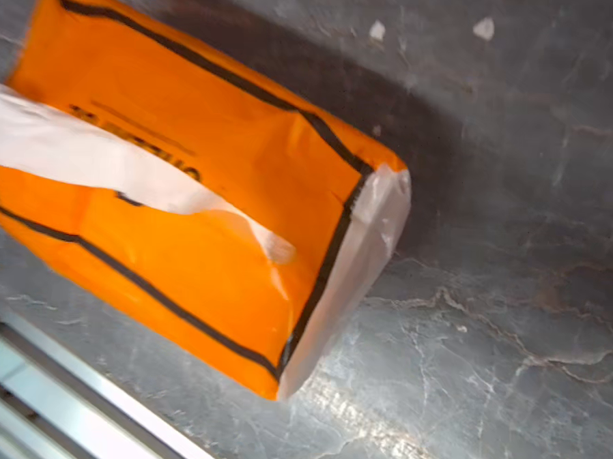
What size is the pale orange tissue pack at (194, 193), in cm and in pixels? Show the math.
True size ~ 14.0 cm
Endpoints: (8, 80), (362, 295)
Size in pixels = sqrt((362 - 8)**2 + (295 - 80)**2) = 414 px
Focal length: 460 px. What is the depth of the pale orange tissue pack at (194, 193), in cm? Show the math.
Distance from the camera = focal length * true size / size in pixels = 460 * 14.0 / 414 = 15.6 cm
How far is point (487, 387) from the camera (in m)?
0.21
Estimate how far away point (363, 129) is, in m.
0.22
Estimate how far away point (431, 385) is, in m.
0.22
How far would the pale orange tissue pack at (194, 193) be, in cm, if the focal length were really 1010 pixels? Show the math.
Distance from the camera = focal length * true size / size in pixels = 1010 * 14.0 / 414 = 34.2 cm
